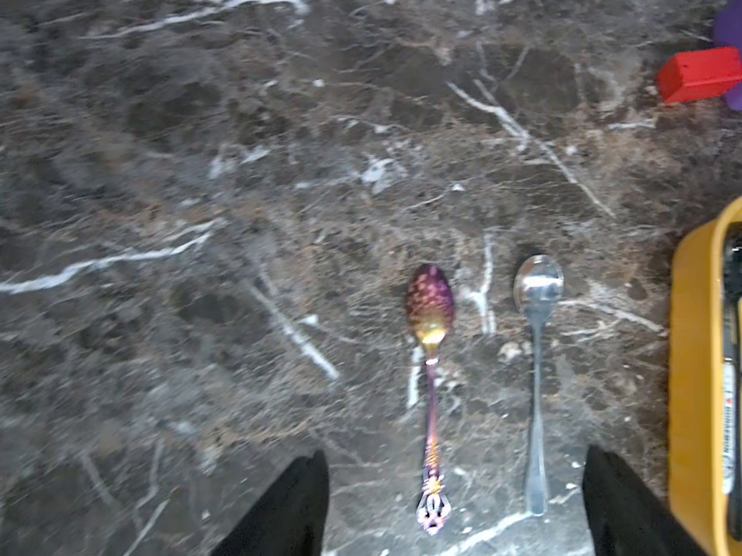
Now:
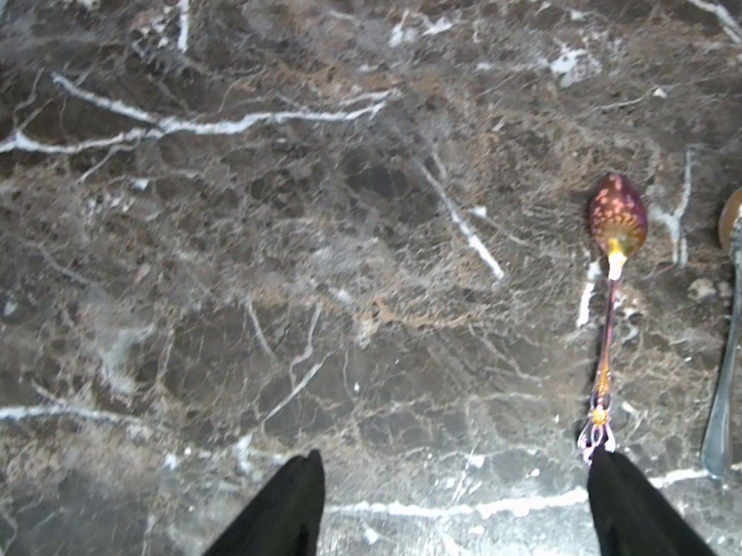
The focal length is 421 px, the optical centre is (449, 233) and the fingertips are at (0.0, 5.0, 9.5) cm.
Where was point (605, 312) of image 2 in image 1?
[430, 390]
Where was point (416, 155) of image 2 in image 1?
[245, 277]
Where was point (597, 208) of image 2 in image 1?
[415, 295]
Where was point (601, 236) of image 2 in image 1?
[419, 322]
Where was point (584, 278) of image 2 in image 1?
[410, 363]
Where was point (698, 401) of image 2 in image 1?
[517, 451]
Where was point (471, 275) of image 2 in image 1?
[308, 381]
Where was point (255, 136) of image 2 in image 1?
[79, 285]
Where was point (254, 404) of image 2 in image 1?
out of view
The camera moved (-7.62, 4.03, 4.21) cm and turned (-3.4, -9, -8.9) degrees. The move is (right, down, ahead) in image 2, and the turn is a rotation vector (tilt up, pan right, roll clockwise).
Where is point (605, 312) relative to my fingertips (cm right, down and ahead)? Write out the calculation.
In image 1: (430, 390)
Lens distortion: small
Corrected for the turn = (430, 390) rotated by (3.4, 9, 8.9) degrees = (474, 363)
Parallax in x = 474 - 605 = -131 px
Pixels from centre = 474 - 449 = 25 px
Depth = (focal length × move right - pixels from centre × move ahead) / parallax = (421 × (-7.62) - 25 × 4.21) / (-131) = (-3208.02 - 105.25) / (-131) = -3313.27 / (-131) = 25.3 cm
Right of the camera ≈ 9.4 cm
Down from the camera ≈ 4.5 cm
From the fingertips = (right, down, depth) - fingertips = (9.4, 4.5, 25.3) - (0.0, 5.0, 9.5) = (9.4, -0.5, 15.8) cm
Between the fingers? no
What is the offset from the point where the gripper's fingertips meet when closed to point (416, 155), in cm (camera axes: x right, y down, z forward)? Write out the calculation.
In image 1: (245, 277)
Lens distortion: small
Corrected for the turn = (245, 277) rotated by (3.4, 9, 8.9) degrees = (319, 225)
Parallax in x = 319 - 416 = -97 px
Pixels from centre = 319 - 449 = -130 px
Depth = (focal length × move right - pixels from centre × move ahead) / parallax = (421 × (-7.62) - (-130) × 4.21) / (-97) = (-3208.02 - (-547.3)) / (-97) = -2660.72 / (-97) = 27.4 cm
Right of the camera ≈ -2.1 cm
Down from the camera ≈ -4.7 cm
From the fingertips = (right, down, depth) - fingertips = (-2.1, -4.7, 27.4) - (0.0, 5.0, 9.5) = (-2.1, -9.7, 17.9) cm
Between the fingers? no
